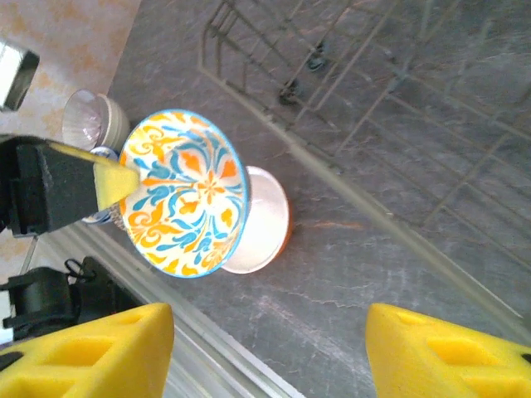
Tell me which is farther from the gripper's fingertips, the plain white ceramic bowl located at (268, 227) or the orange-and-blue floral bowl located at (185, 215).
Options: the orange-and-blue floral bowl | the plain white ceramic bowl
the plain white ceramic bowl
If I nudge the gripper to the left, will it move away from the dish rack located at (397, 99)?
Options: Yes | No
Yes
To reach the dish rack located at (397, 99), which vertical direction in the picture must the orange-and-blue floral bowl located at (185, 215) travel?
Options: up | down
up
